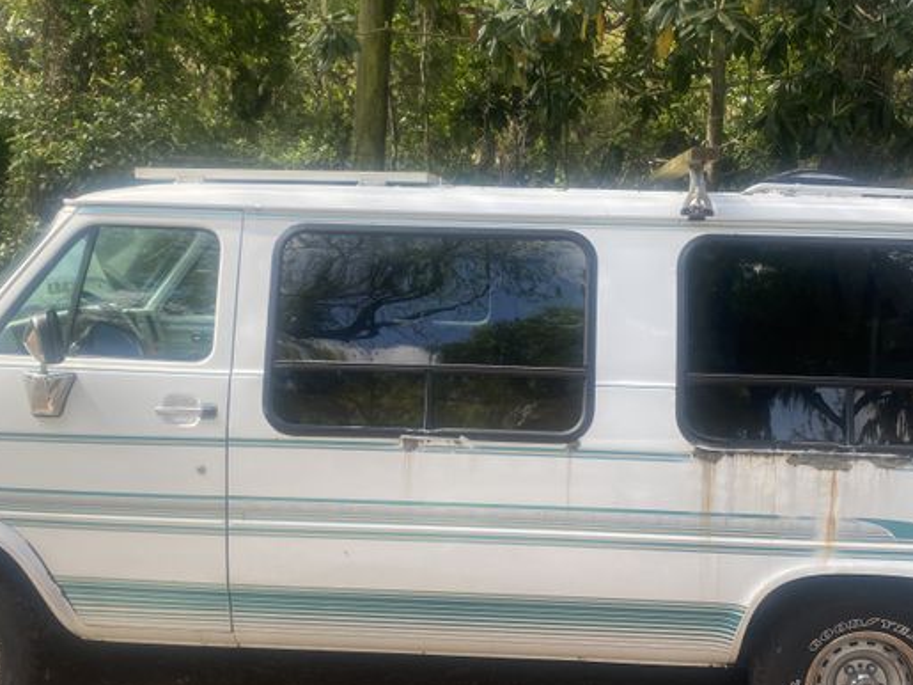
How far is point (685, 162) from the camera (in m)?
4.109
